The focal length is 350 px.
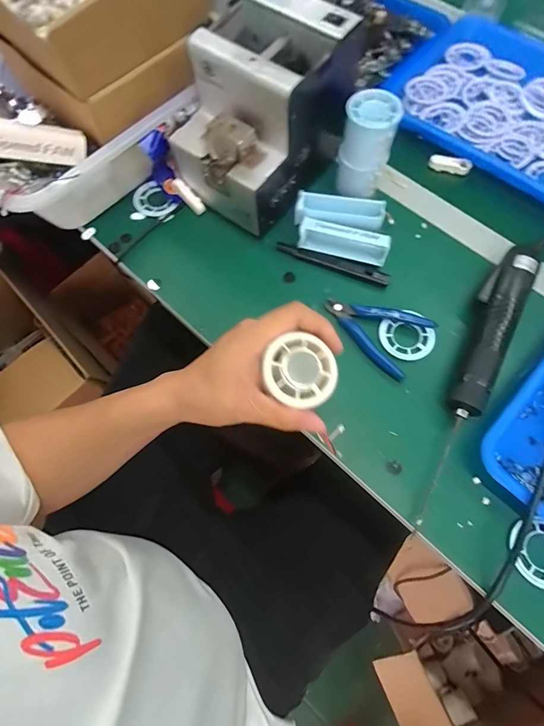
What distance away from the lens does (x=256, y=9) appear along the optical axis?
363 mm

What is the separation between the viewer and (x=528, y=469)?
345 millimetres

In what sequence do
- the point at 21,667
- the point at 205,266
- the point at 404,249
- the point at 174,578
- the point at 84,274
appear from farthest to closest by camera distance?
the point at 84,274
the point at 205,266
the point at 404,249
the point at 174,578
the point at 21,667

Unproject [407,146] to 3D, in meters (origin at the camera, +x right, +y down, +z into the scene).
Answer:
(0.187, -0.299, 0.489)

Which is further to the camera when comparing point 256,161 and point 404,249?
point 404,249

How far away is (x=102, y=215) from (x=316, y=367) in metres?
0.364

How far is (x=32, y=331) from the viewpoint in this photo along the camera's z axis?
113.6 centimetres

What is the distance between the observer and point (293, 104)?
329 mm

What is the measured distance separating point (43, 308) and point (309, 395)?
1.012 metres

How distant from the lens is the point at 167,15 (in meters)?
0.420

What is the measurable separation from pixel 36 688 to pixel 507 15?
0.952 meters

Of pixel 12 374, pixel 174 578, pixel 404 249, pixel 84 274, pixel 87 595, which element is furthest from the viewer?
pixel 84 274

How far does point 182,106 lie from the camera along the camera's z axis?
0.398m

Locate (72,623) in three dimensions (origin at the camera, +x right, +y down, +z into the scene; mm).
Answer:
(-124, 162, 220)

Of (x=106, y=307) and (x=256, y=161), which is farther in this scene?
(x=106, y=307)

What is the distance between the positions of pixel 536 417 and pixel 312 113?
411mm

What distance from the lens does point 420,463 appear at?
1.132 feet

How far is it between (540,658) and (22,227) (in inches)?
64.12

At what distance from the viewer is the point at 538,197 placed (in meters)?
0.449

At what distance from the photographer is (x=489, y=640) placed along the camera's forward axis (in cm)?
84.8

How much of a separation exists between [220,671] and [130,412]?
0.249 meters

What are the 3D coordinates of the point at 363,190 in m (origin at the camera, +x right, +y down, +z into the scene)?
(0.116, -0.220, 0.452)

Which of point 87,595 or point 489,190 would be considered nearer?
point 87,595
